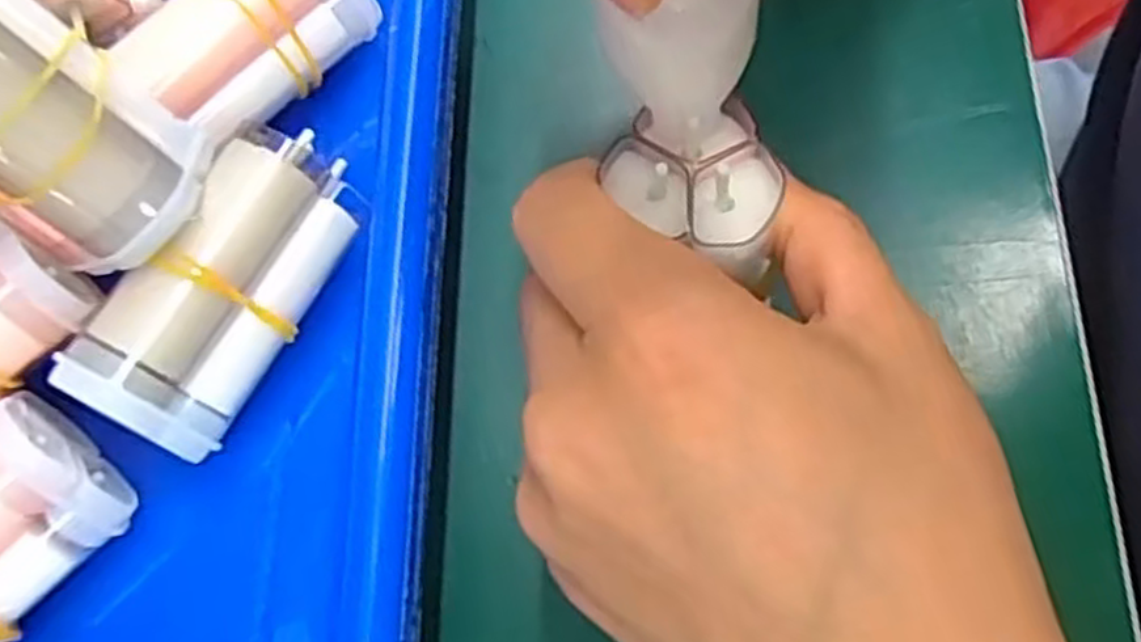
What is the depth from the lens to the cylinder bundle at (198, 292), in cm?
20.6
